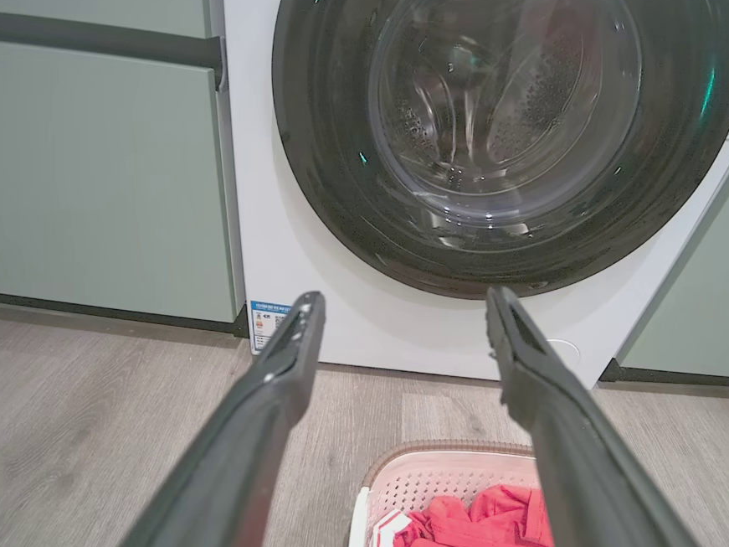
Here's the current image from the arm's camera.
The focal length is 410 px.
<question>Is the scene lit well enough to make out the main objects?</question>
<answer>Yes, the scene is evenly and brightly lit, so the main objects are easy to make out.</answer>
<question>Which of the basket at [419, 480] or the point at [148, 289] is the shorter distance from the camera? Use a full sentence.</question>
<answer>Between the basket at [419, 480] and the point at [148, 289], the lens is nearest to the basket at [419, 480].</answer>
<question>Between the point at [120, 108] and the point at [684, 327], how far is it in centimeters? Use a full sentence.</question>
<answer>The straight-line distance between the point at [684, 327] and the point at [120, 108] is 86.6 cm.</answer>
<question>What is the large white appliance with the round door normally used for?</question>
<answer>Washing clothes</answer>
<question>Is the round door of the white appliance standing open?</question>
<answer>No, it is closed.</answer>
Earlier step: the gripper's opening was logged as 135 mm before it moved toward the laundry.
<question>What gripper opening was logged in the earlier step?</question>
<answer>135 mm</answer>
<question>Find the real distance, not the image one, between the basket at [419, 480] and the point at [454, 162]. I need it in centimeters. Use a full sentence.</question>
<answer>The vector from the basket at [419, 480] to the point at [454, 162] has a length of 38.8 cm.</answer>
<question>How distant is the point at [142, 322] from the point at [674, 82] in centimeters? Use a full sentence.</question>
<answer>A string stretched from the point at [674, 82] to the point at [142, 322] would measure 88.7 cm.</answer>
